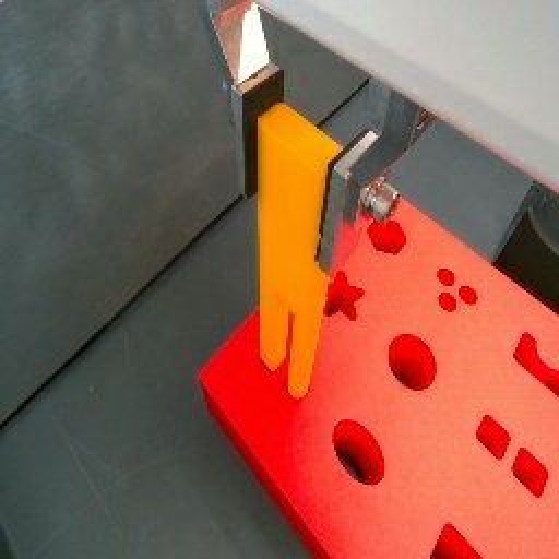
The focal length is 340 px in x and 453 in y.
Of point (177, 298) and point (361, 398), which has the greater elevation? point (361, 398)
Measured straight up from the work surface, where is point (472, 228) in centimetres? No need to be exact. 0
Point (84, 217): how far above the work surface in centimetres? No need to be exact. 6
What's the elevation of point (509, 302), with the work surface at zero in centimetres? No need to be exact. 5
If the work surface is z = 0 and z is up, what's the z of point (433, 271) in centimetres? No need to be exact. 5
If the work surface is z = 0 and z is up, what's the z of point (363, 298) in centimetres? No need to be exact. 5
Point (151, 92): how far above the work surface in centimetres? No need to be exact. 9
